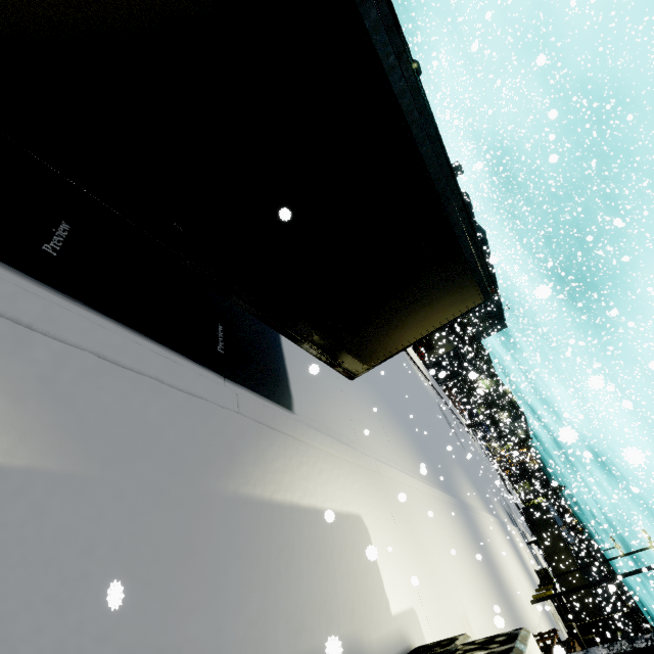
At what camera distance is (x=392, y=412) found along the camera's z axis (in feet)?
47.0

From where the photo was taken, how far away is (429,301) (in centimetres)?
493

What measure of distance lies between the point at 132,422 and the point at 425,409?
23858 mm

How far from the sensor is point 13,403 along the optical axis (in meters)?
2.38

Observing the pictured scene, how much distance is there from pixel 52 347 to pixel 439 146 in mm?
4038

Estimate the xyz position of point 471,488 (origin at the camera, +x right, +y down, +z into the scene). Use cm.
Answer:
(1045, 1170, 2362)

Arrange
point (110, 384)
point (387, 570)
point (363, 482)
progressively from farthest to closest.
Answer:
point (363, 482)
point (387, 570)
point (110, 384)

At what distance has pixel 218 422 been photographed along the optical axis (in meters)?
4.11

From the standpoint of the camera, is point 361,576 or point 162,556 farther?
point 361,576

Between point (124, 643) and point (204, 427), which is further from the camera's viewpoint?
point (204, 427)

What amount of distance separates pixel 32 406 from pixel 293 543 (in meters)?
3.28

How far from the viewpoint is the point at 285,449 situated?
5105 millimetres

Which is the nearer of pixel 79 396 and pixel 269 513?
pixel 79 396

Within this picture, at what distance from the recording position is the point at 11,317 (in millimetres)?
2645

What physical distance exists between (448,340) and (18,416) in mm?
46621

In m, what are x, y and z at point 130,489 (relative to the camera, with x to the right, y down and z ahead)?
(-1.67, 1.38, 2.77)

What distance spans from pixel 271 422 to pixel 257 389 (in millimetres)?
870

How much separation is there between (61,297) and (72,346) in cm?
73

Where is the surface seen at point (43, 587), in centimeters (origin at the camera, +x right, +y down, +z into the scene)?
(-175, 161, 202)

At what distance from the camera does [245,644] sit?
2.94 m

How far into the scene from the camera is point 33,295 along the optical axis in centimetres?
287

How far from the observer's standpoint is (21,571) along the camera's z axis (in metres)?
1.98

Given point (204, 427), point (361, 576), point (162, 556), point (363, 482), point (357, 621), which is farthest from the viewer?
point (363, 482)
